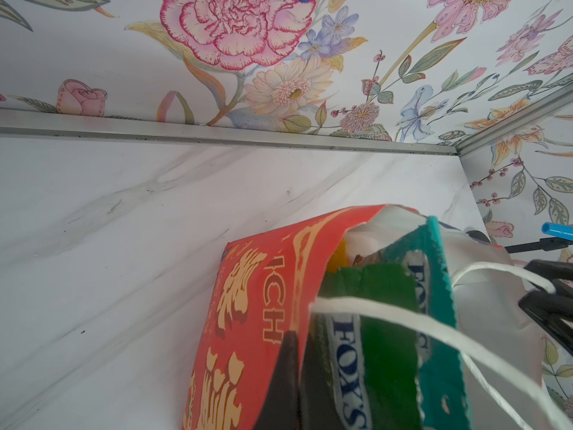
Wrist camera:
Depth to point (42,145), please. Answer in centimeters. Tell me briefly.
Point (42,145) sits 28.7 cm from the camera.
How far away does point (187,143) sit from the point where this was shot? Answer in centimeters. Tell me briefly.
The distance from the camera to point (187,143) is 36.5 cm.
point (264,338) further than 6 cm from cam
Yes.
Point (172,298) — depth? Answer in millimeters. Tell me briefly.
From the viewpoint of this photo, point (172,298) is 299 mm away.
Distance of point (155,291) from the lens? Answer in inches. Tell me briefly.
Point (155,291) lies at roughly 11.5 in from the camera.
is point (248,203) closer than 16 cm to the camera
No.
